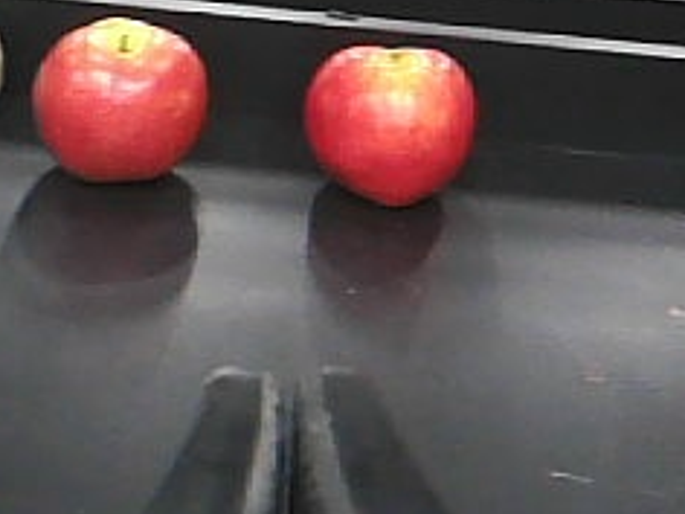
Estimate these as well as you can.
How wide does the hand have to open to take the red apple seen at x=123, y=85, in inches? 3.9 in, roughly.
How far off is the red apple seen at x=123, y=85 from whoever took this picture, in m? It's 0.791 m away.
